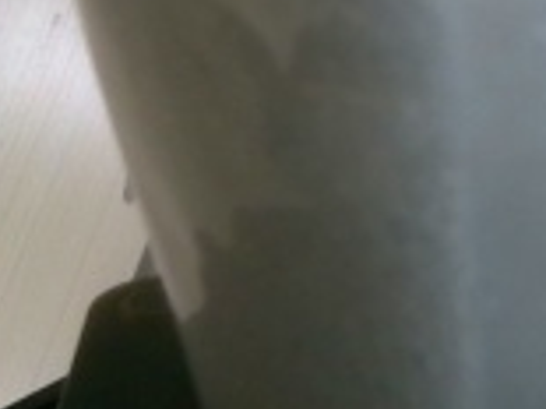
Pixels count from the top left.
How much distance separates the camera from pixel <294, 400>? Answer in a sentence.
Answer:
The camera is separated from pixel <294, 400> by 63 millimetres.
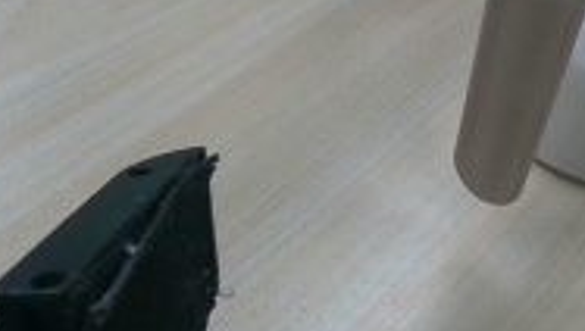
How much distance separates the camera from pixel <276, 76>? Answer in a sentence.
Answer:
The camera is separated from pixel <276, 76> by 206 millimetres.
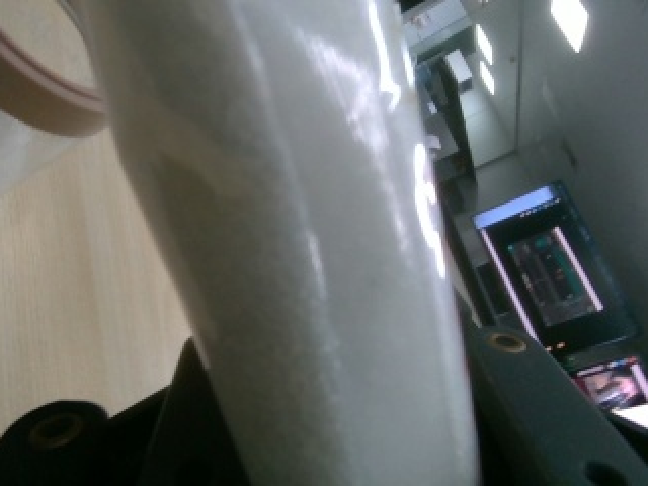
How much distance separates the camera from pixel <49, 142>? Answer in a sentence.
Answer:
The camera is separated from pixel <49, 142> by 142 millimetres.
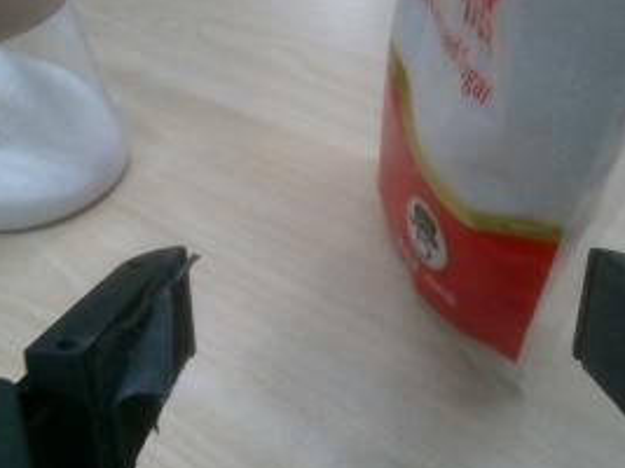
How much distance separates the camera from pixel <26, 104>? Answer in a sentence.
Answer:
The camera is separated from pixel <26, 104> by 180 millimetres.
